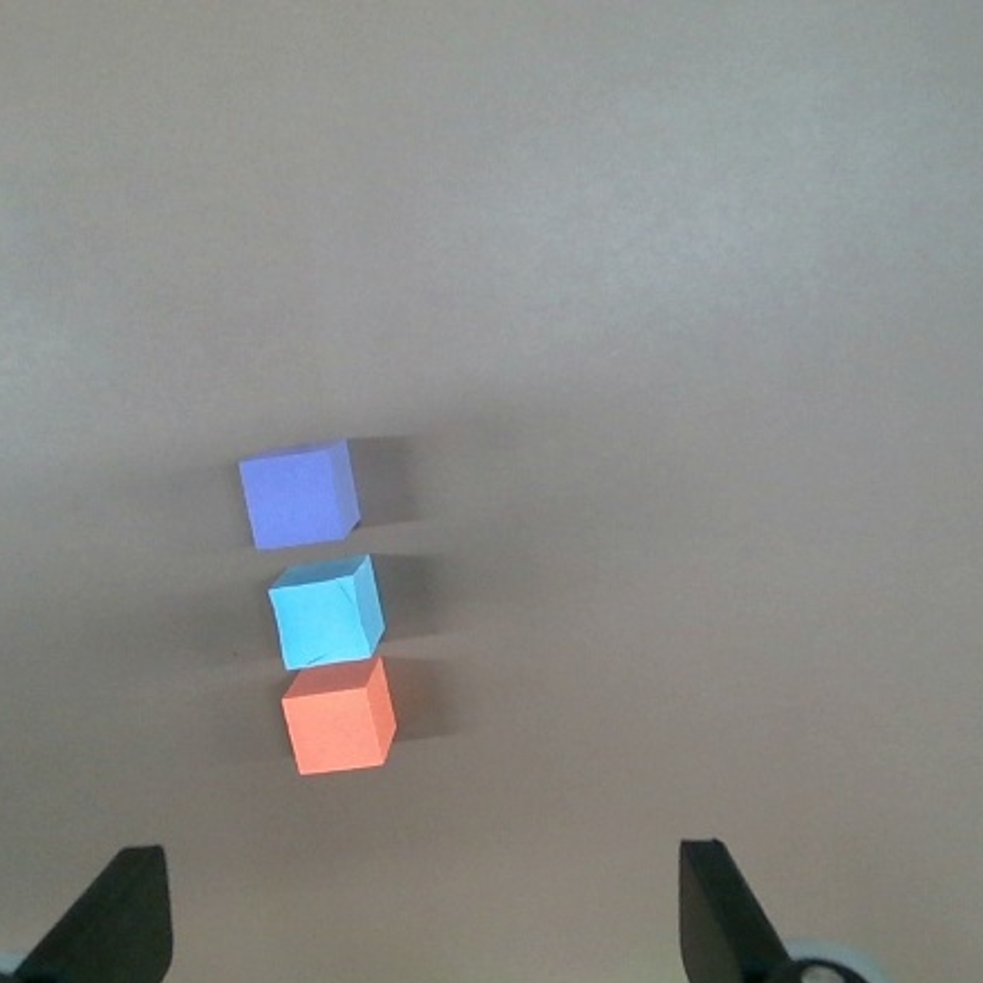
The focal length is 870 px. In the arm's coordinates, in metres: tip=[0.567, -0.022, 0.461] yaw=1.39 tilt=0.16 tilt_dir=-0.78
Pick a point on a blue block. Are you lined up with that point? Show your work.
Blue block: pixel (325, 603)
Spot straight below the gripper: (519, 464)
Gap right in the picture ≈ -0.128 m
Gap up in the picture ≈ -0.084 m
Picture right, in the arm's axes = (cos(yaw), sin(yaw)) = (cos(1.39), sin(1.39)) = (0.180, 0.984)
Picture up, in the arm's axes = (-sin(yaw), cos(yaw)) = (-0.984, 0.180)
Move = gap right × picture right + gap up × picture up = -0.128 × (0.180, 0.984) + (-0.084) × (-0.984, 0.180) = (0.060, -0.141) m
Target = tip + move = (0.567, -0.022) + (0.060, -0.141) = (0.627, -0.163) m
Distance to move = √(0.060² + (-0.141)²) = 0.153 m
Lined up (within 0.02 m)? 0.153 ≥ 0.02, so no
